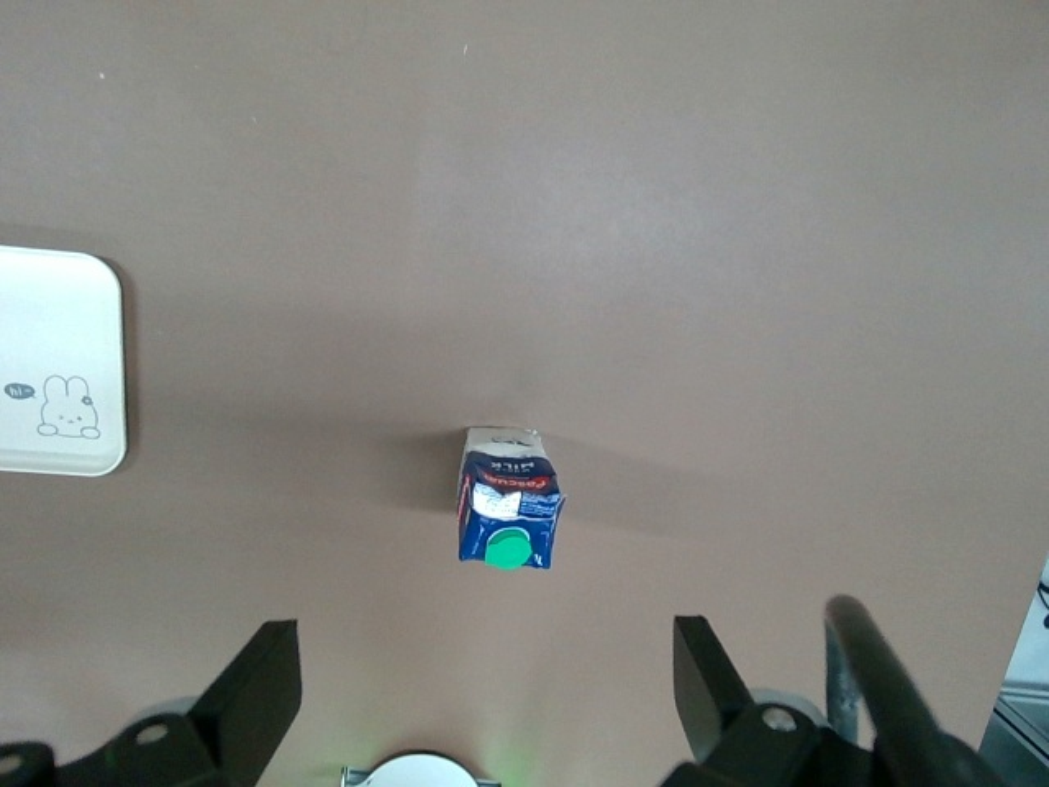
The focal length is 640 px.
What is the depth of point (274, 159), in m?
0.588
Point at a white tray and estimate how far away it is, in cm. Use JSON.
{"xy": [63, 425], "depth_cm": 62.4}
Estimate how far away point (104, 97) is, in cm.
56.8
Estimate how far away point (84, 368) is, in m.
0.613
